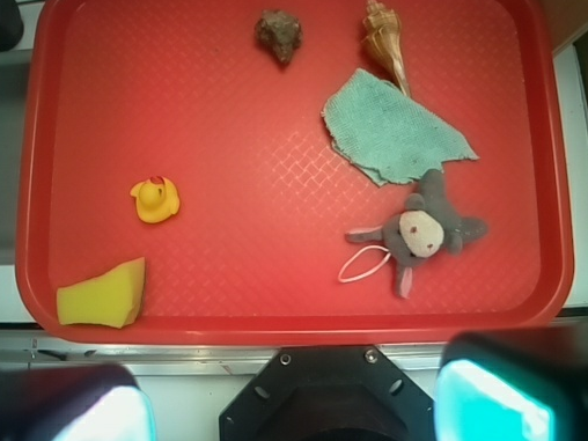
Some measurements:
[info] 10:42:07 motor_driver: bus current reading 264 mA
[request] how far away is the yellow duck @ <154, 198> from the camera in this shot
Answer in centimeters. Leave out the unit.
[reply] 27.9
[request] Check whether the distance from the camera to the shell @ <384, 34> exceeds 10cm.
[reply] yep
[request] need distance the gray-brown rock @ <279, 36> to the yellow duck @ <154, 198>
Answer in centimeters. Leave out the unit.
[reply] 15.0
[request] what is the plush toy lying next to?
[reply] it's lying right next to the piece of cloth.
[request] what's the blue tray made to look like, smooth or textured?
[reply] the tray is red, not blue, and it's textured.
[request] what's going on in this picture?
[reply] a tray holds a few small items, including a toy duck, a plush animal, a cloth, a spiral shell, a lumpy brown object and a piece of foam, with part of a gripper at the edge.
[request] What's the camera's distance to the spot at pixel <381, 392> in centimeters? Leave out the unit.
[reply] 25.8
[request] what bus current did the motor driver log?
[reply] the motor driver logged a bus current of 264 mA.
